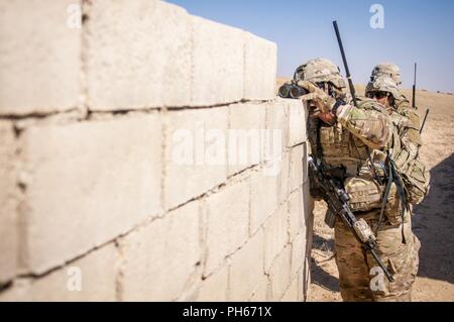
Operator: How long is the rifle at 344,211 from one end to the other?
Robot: around 0.83 meters
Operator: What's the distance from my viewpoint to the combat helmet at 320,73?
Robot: around 3.26 meters
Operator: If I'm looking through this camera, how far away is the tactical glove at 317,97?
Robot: around 3.04 meters
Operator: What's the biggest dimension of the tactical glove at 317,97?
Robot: around 0.22 meters
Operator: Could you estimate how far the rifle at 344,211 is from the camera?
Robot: around 3.28 meters
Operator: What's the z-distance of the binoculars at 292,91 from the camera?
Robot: around 3.05 meters
